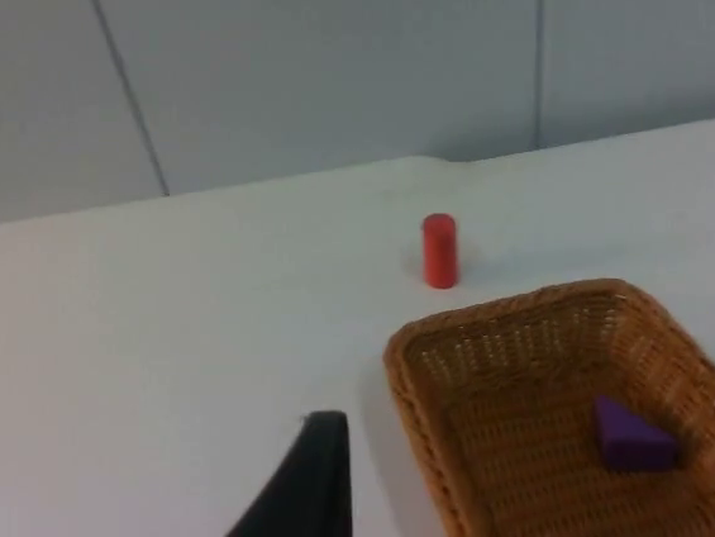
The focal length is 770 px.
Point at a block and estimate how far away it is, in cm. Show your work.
Pixel: (634, 437)
Edges: (599, 433), (668, 433)
Size in the image = 668 − 599 = 69 px
Actual size ≈ 4.2 cm
Distance = focal length × actual size ÷ size in the image = 770 × 4.2 ÷ 69 = 46.9 cm
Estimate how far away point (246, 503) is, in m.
0.514
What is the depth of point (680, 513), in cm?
47.7
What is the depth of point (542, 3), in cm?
76.7
